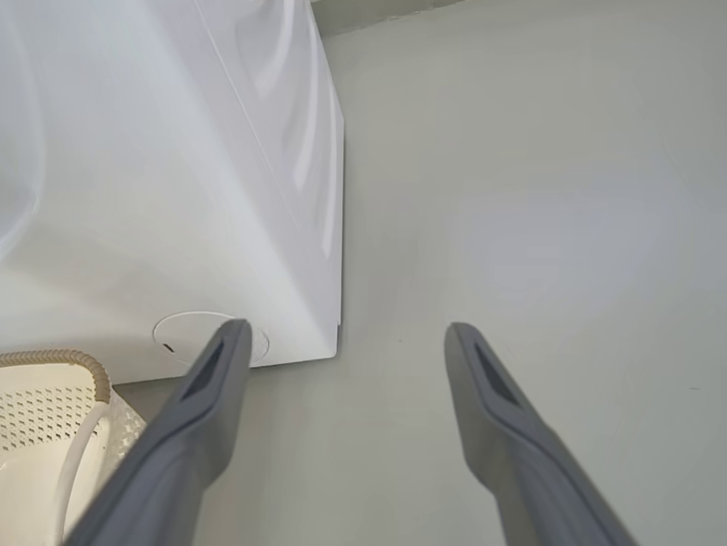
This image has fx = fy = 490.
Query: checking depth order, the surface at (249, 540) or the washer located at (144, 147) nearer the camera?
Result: washer located at (144, 147)
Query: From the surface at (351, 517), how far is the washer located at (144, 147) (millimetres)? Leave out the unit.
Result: 318
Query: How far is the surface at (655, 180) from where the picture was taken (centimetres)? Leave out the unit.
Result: 51.7
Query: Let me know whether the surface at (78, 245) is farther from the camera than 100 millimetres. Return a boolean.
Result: True
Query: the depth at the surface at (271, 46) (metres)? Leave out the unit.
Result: 0.379
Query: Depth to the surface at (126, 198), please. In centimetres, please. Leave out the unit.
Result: 29.8
